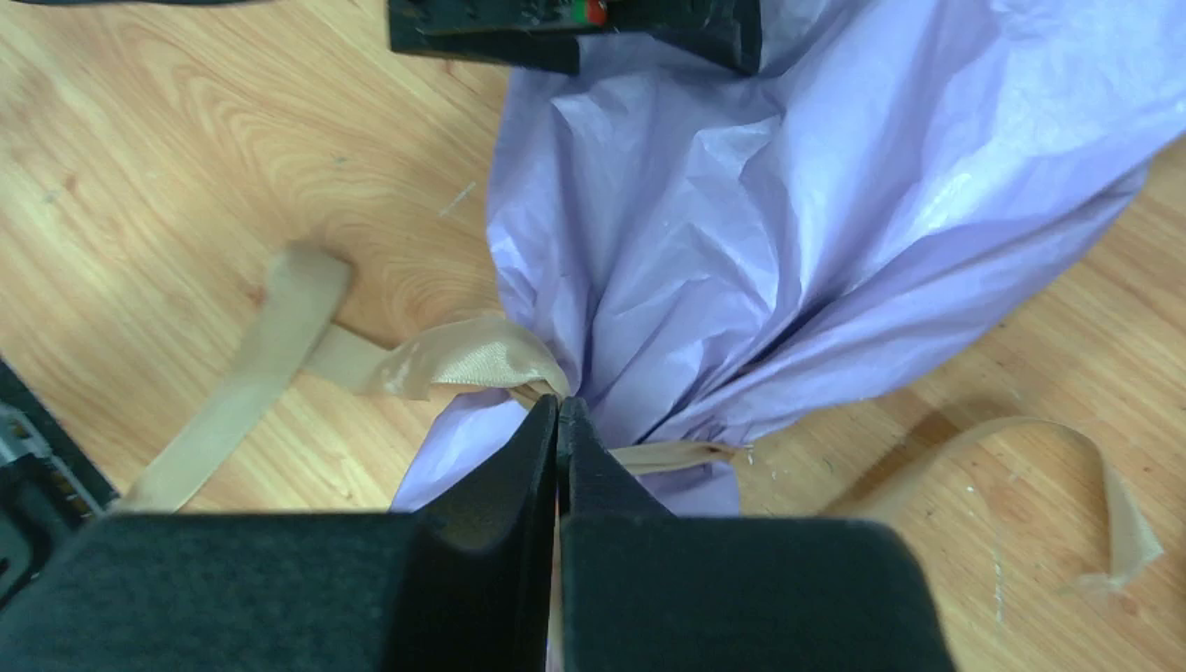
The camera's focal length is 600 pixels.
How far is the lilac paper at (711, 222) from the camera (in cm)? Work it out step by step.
True span ≈ 20.2 cm
Edges: (490, 222), (1111, 222)
Apparent span = 1111 - 490 = 621 px
Distance from the camera = focal length × true span / apparent span = 600 × 20.2 / 621 = 19.5 cm
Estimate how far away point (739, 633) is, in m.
0.030
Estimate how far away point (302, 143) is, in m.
0.288
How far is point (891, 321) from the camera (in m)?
0.183
